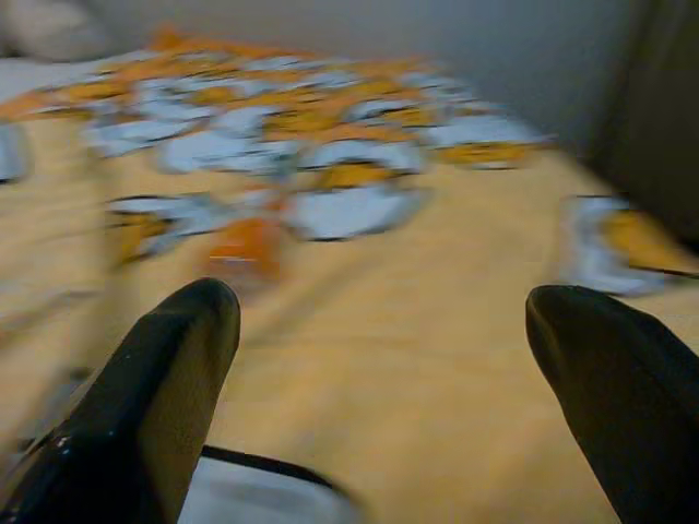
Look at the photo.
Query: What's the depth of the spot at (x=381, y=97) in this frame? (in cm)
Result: 80.9
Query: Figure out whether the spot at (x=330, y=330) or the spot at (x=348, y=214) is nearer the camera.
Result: spot at (x=330, y=330)
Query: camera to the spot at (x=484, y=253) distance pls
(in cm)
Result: 37.6
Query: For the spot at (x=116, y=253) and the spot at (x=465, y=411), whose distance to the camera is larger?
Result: spot at (x=116, y=253)
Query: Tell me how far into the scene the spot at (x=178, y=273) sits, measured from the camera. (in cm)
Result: 31.8
